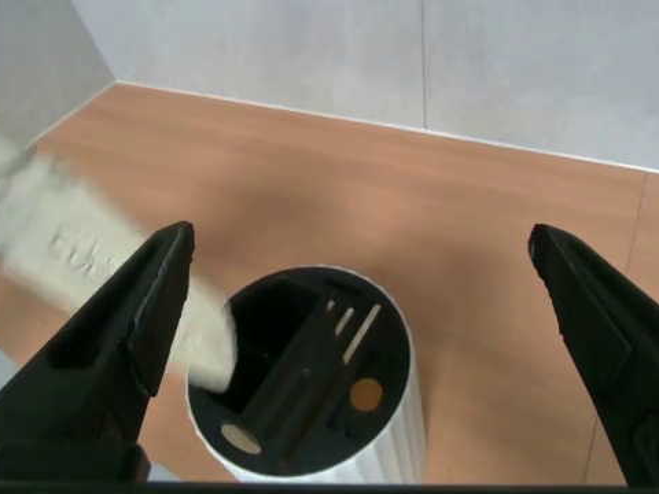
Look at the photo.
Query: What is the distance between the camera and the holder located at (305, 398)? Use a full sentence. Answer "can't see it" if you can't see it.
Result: The camera sees the holder located at (305, 398) at a depth of 27.2 cm.
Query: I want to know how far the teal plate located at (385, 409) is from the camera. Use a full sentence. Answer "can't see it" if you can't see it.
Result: can't see it
